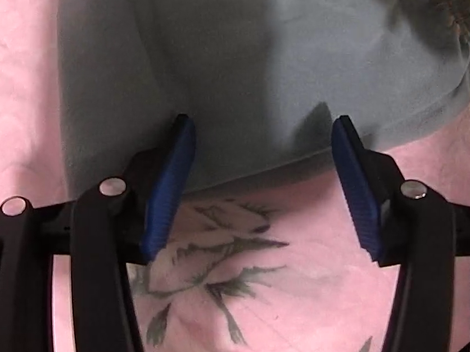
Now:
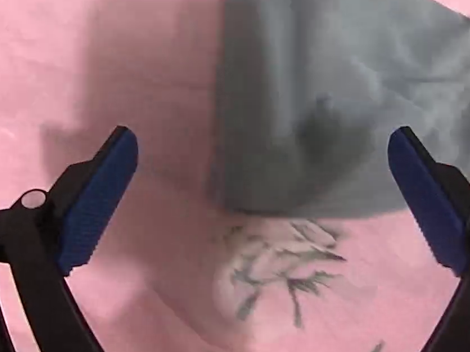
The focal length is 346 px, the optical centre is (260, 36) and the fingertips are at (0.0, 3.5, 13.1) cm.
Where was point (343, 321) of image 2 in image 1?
[303, 325]
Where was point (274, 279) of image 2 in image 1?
[186, 287]
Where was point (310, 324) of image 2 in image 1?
[254, 338]
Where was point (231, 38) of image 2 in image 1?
out of view
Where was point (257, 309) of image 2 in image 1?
[173, 330]
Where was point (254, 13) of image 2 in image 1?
out of view
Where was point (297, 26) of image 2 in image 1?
out of view
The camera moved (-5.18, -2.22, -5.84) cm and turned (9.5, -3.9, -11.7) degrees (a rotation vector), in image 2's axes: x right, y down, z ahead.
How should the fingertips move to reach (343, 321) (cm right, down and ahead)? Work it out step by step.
In image 1: (303, 325)
Lens distortion: too large to triangulate
Estimated depth ~ 15.1 cm
Right of the camera ~ 5.0 cm
Down from the camera ~ 17.2 cm
Offset = (right, down, depth) - fingertips = (5.0, 17.2, 15.1) - (0.0, 3.5, 13.1) = (5.0, 13.7, 2.0) cm
Is that point where the fingertips would close? no
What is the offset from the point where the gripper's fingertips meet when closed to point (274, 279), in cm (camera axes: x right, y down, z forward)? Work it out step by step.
In image 1: (186, 287)
Lens distortion: too large to triangulate
Estimated depth ~ 15.5 cm
Right of the camera ~ 0.7 cm
Down from the camera ~ 13.3 cm
Offset = (right, down, depth) - fingertips = (0.7, 13.3, 15.5) - (0.0, 3.5, 13.1) = (0.7, 9.8, 2.4) cm
Is that point where the fingertips would close? no
